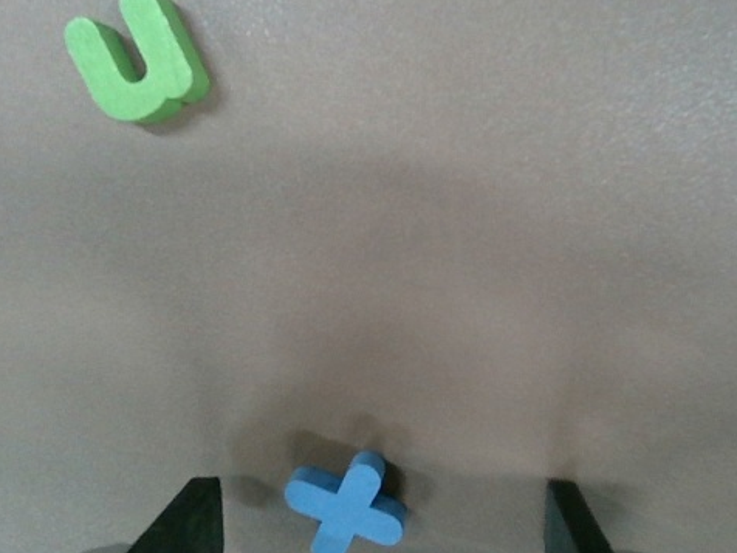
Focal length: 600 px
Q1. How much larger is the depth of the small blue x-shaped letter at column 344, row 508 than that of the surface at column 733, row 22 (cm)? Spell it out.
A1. Three centimetres.

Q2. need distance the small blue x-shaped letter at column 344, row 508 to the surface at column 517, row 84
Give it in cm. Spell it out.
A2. Ten centimetres.

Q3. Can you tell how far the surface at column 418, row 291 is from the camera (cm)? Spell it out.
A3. Fourteen centimetres.

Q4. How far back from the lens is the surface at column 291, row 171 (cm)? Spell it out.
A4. Fourteen centimetres.

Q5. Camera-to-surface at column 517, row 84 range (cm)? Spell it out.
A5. Twelve centimetres.

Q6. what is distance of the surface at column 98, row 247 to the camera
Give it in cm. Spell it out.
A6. Fifteen centimetres.

